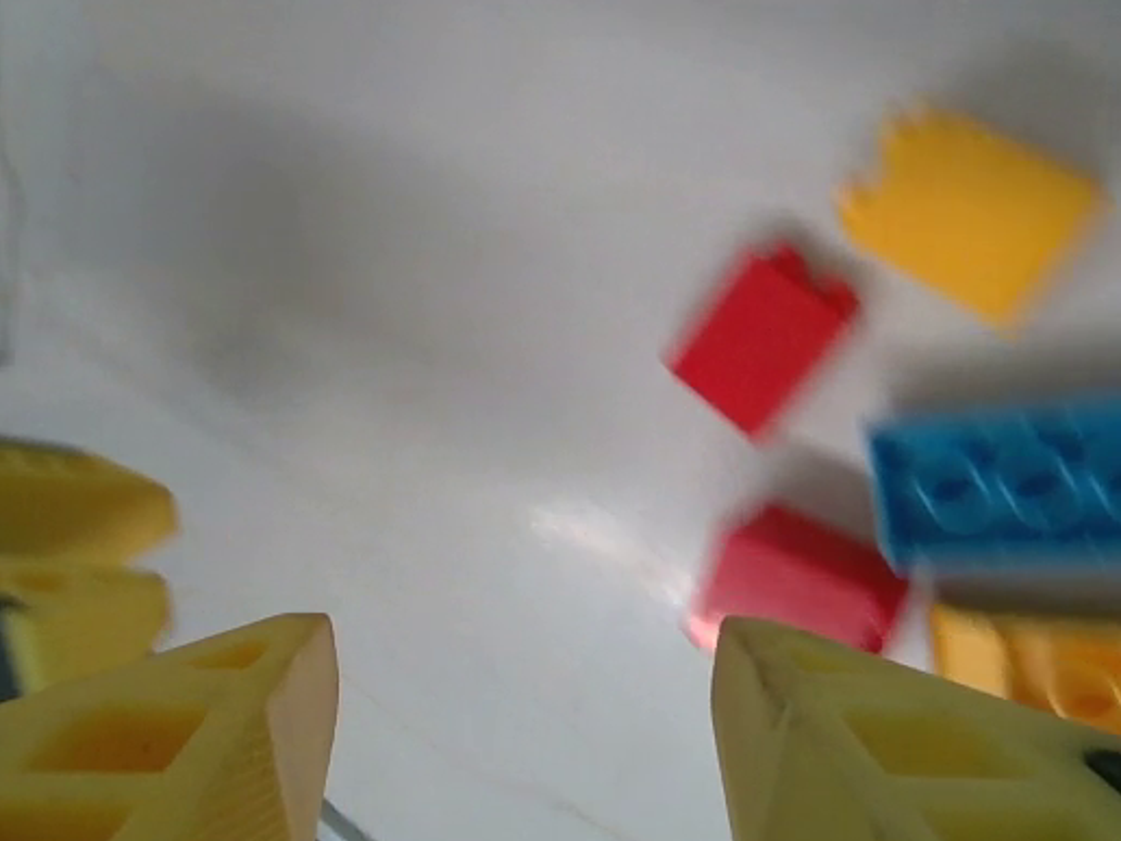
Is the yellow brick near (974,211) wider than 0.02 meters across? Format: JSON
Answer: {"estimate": true}
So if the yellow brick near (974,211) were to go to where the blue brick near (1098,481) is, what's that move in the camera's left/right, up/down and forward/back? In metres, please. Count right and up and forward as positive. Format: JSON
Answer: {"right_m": 0.026, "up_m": -0.054, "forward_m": 0.001}
